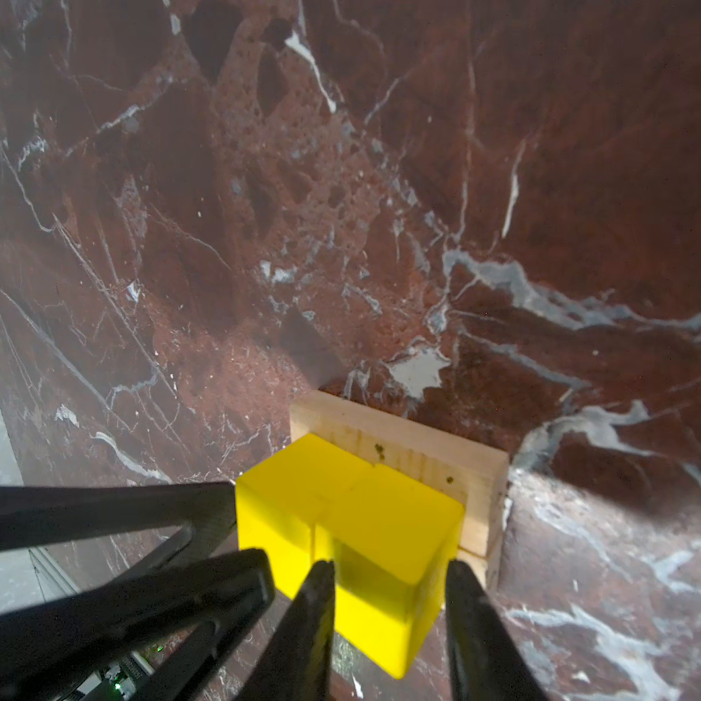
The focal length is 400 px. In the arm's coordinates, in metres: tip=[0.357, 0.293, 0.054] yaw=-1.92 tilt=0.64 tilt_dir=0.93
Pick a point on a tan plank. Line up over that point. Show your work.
Tan plank: pixel (464, 468)
Going straight down, the gripper lands at: (381, 579)
Gap right in the picture ~ 0.009 m
Gap up in the picture ~ 0.017 m
Picture right, in the arm's axes = (cos(yaw), sin(yaw)) = (cos(-1.92), sin(-1.92)) = (-0.342, -0.940)
Picture up, in the arm's axes = (-sin(yaw), cos(yaw)) = (0.940, -0.342)
Move = gap right * picture right + gap up * picture up = 0.009 * (-0.342, -0.940) + 0.017 * (0.940, -0.342) = (0.013, -0.014) m
New position = tip + move = (0.357, 0.293) + (0.013, -0.014) = (0.370, 0.279) m
Length of the move = sqrt(0.013**2 + (-0.014)**2) = 0.019 m
Lined up already (within 0.02 m)? 0.019 < 0.02, so yes
